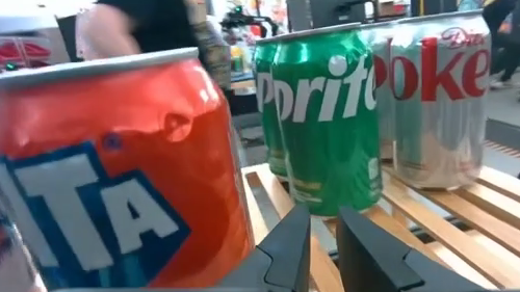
* **camera-to-Coke can near (440,44) distance (mm):** 209
* **longest side of the Coke can near (440,44) (mm):** 116
* **nearest to cam (the orange can near (107,151)|the Sprite can near (322,70)):** orange can
